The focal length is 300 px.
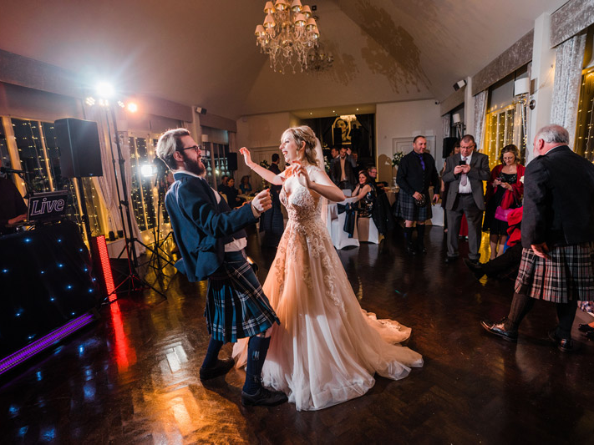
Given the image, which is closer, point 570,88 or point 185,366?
point 185,366

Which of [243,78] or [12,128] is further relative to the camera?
[243,78]

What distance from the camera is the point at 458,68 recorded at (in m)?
6.68

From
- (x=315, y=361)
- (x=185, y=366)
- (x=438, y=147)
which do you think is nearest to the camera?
(x=315, y=361)

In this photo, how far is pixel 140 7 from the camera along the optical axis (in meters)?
4.77

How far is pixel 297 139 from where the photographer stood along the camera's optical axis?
203cm

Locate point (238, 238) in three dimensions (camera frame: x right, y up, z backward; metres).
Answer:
(-0.35, -0.09, -1.80)

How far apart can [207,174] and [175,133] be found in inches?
341

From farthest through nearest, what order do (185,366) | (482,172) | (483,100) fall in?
1. (483,100)
2. (482,172)
3. (185,366)

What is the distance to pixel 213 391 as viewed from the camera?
2118 mm

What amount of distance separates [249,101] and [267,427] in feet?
35.3

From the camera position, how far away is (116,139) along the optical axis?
13.6ft

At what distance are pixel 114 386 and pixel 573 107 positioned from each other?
537 centimetres

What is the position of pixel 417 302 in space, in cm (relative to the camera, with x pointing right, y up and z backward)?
(129, -86, -321)

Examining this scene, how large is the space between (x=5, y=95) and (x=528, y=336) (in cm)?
672

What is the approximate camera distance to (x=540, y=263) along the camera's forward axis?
217 centimetres

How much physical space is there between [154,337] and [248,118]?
10.2m

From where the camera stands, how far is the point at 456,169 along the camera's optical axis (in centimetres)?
399

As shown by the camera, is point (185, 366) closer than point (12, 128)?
Yes

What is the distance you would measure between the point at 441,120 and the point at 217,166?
7852 millimetres

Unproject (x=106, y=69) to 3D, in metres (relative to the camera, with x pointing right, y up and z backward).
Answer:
(-3.30, 2.65, -5.30)

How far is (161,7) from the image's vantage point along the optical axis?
5.10 m

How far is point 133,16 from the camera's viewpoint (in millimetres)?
4788
